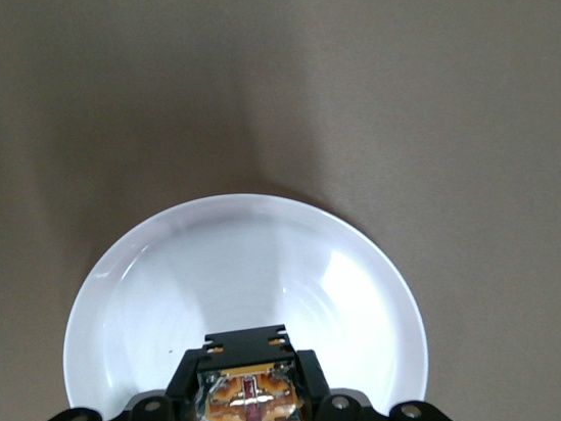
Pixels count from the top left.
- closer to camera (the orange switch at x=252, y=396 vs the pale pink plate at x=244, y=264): The orange switch.
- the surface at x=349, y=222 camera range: 20.7 centimetres.
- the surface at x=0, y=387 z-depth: 21.5 centimetres.
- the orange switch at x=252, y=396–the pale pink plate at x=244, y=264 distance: 8.4 centimetres.
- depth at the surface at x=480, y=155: 20.3 centimetres.
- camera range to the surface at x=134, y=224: 20.5 centimetres.
